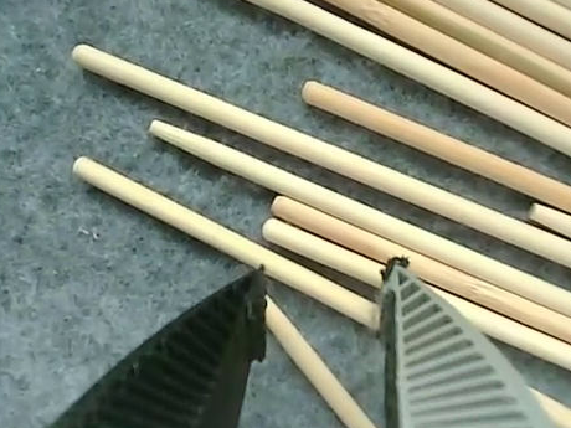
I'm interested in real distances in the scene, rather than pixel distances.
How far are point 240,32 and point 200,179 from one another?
0.126ft

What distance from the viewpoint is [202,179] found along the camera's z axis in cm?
14.4

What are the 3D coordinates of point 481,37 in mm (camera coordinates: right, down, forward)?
(46, -41, 131)

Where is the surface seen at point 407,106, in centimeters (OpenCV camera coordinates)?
(3.0, -2.7, 13.8)

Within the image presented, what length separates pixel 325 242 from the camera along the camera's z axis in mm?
137

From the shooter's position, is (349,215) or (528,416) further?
(349,215)

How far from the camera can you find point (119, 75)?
0.464 feet

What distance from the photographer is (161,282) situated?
14.6cm

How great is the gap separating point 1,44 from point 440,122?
0.12 meters

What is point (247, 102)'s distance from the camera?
0.465 feet

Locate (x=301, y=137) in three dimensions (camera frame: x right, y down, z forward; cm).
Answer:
(0.4, -1.9, 13.8)

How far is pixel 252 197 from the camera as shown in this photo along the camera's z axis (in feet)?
0.47

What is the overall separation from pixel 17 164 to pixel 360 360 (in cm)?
10.3

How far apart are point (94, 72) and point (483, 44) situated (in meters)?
0.10

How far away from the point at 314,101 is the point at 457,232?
4.8 centimetres

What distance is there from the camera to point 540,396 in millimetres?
136

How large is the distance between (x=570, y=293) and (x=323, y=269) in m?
0.06

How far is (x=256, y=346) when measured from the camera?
0.13m

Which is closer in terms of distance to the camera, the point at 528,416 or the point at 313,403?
the point at 528,416

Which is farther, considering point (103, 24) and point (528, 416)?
point (103, 24)

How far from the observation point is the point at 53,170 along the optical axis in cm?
14.8
